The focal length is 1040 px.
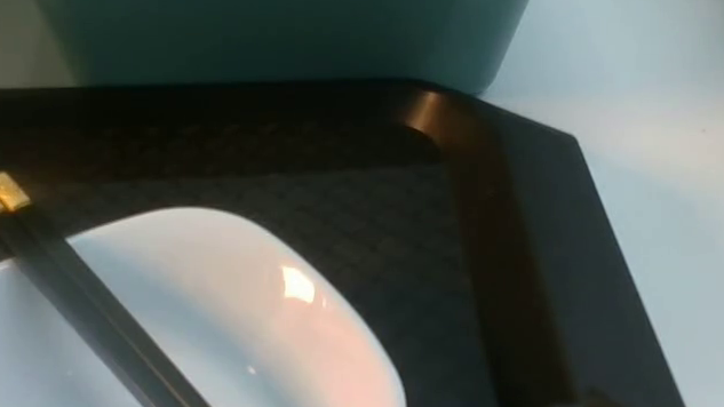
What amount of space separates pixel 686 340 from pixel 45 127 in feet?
0.810

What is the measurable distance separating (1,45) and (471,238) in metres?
0.234

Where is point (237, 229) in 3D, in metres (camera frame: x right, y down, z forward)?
(-0.038, 0.008, 0.312)

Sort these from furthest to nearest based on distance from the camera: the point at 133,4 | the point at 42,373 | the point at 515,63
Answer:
1. the point at 515,63
2. the point at 133,4
3. the point at 42,373

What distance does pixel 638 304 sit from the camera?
11.88 inches

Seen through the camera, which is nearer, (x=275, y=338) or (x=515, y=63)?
(x=275, y=338)

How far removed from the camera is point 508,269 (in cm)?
32.4

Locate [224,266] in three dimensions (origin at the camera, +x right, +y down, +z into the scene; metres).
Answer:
(-0.041, 0.019, 0.309)

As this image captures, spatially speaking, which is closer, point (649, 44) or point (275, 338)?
point (275, 338)

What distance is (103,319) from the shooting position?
0.291 meters

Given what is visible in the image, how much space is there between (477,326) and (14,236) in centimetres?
14.5

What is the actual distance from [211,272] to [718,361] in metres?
0.156

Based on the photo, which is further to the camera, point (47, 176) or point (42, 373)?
point (47, 176)

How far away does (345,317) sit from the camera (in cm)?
28.8

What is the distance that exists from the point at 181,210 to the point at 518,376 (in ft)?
0.369

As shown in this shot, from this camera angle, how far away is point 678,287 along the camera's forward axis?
0.348 meters

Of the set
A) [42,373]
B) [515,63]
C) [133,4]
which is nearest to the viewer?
[42,373]

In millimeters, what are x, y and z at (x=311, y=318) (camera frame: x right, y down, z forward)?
(-14, 33, 294)

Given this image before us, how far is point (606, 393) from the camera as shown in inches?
10.84

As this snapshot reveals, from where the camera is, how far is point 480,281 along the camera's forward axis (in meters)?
0.338

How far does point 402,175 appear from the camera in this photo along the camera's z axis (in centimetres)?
38.4

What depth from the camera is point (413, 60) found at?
410 mm

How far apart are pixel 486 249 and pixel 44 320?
14.2 centimetres
